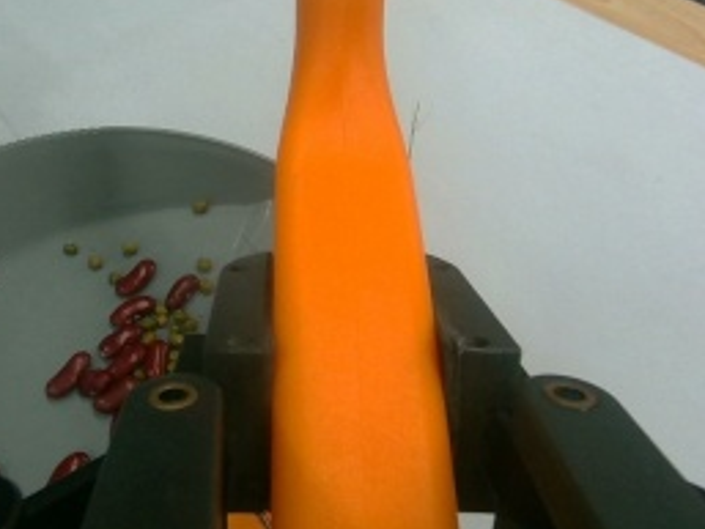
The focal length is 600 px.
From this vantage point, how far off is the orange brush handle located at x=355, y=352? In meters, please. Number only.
0.081

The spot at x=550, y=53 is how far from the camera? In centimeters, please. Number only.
32.7

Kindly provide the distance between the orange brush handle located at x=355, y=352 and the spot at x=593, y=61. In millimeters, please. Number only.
297

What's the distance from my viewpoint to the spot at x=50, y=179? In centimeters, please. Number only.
22.1

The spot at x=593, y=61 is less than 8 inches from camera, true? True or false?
False.

